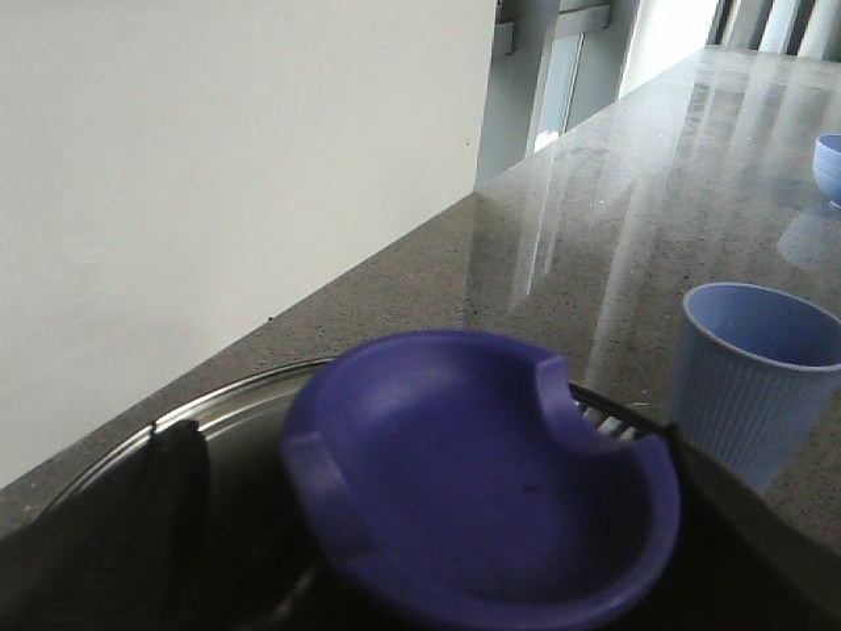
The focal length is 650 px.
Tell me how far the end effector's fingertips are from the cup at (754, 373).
25.7 centimetres.
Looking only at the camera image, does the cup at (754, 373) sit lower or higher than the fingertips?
Higher.
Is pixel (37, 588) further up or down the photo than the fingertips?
Down.
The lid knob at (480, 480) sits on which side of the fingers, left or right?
Right.
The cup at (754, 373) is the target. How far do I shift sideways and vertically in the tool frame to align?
16.4 centimetres to the right, 7.7 centimetres down.
